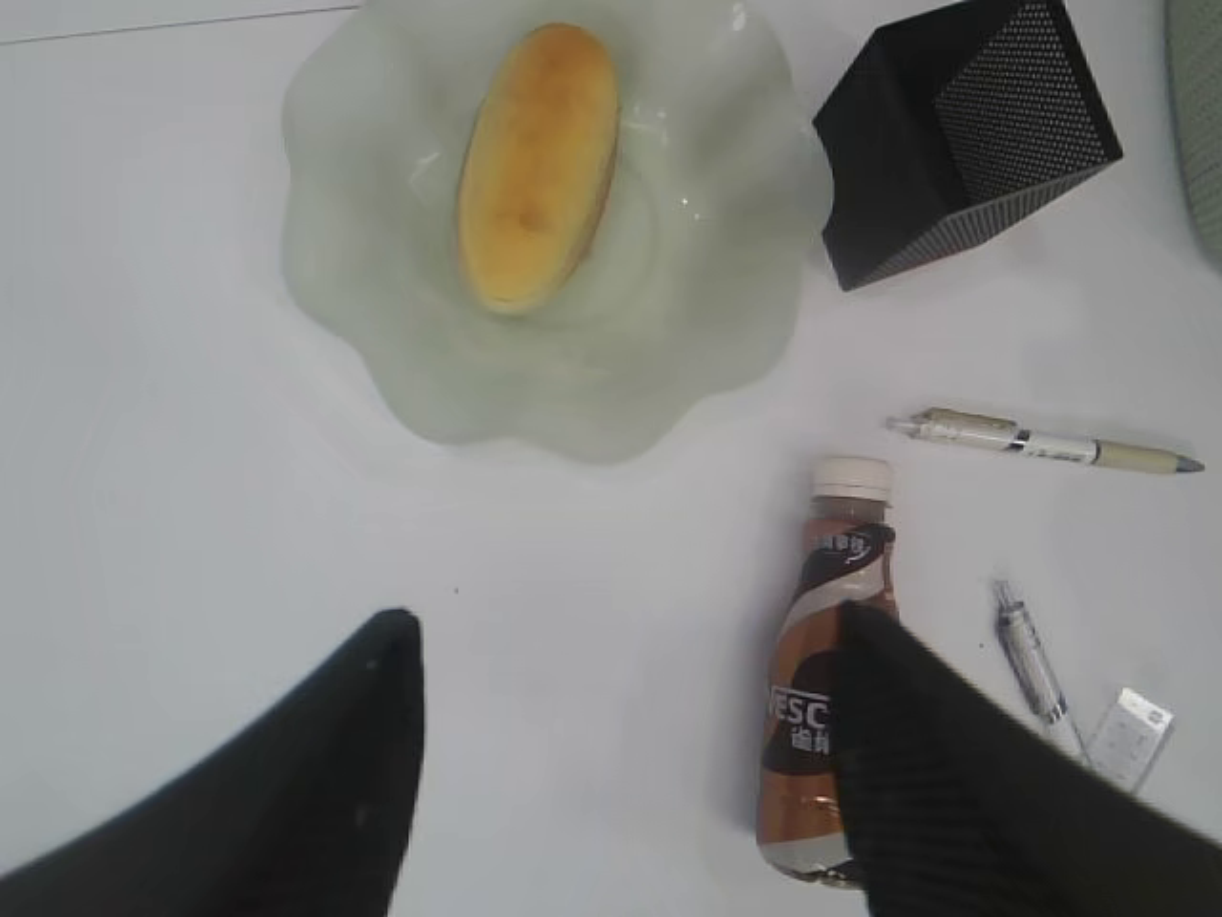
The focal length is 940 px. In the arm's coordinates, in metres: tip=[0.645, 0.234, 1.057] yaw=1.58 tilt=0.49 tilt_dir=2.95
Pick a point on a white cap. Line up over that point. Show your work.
White cap: at (842, 476)
Spot straight below the gripper: (548, 571)
Offset right in the image ≈ 0.117 m
Offset up in the image ≈ 0.041 m
Image right, in the arm's axes = (cos(yaw), sin(yaw)) = (cos(1.58), sin(1.58)) = (-0.009, 1.000)
Image up, in the arm's axes = (-sin(yaw), cos(yaw)) = (-1.000, -0.009)
Move = offset right · image right + offset up · image up = 0.117 · (-0.009, 1.000) + 0.041 · (-1.000, -0.009) = (-0.042, 0.117) m
New position = tip + move = (0.645, 0.234) + (-0.042, 0.117) = (0.603, 0.351) m
Distance to move = √((-0.042)² + 0.117²) = 0.124 m
Lined up already (within 0.02 m)? 0.124 ≥ 0.02, so no
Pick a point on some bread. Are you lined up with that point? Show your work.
Bread: at (541, 157)
Spot straight below the gripper: (548, 571)
Offset right in the image ≈ -0.008 m
Offset up in the image ≈ 0.159 m
Image right, in the arm's axes = (cos(yaw), sin(yaw)) = (cos(1.58), sin(1.58)) = (-0.009, 1.000)
Image up, in the arm's axes = (-sin(yaw), cos(yaw)) = (-1.000, -0.009)
Move = offset right · image right + offset up · image up = -0.008 · (-0.009, 1.000) + 0.159 · (-1.000, -0.009) = (-0.159, -0.009) m
New position = tip + move = (0.645, 0.234) + (-0.159, -0.009) = (0.486, 0.225) m
Distance to move = √((-0.159)² + (-0.009)²) = 0.159 m
Lined up (within 0.02 m)? 0.159 ≥ 0.02, so no
